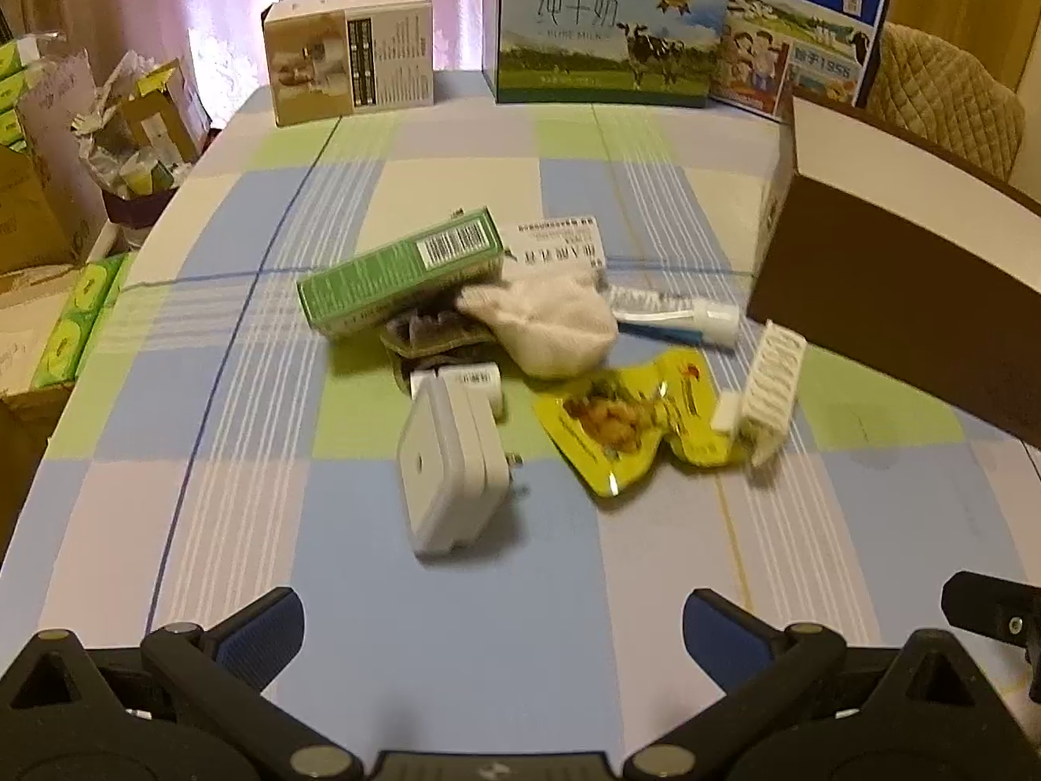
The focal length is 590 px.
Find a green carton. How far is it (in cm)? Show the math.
Location: (381, 283)
Edge pixels: (306, 315), (498, 235)
Size in the image = sqrt((498 - 306)^2 + (315 - 235)^2) = 208 px
Actual size ≈ 11.4 cm
Distance = focal length * actual size / size in the image = 590 * 11.4 / 208 = 32.3 cm
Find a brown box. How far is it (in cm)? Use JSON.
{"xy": [904, 261], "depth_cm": 28.9}
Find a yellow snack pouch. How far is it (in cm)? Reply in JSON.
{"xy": [608, 421], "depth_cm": 30.1}
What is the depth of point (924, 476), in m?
0.304
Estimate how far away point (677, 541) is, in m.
0.279
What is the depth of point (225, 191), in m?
0.478
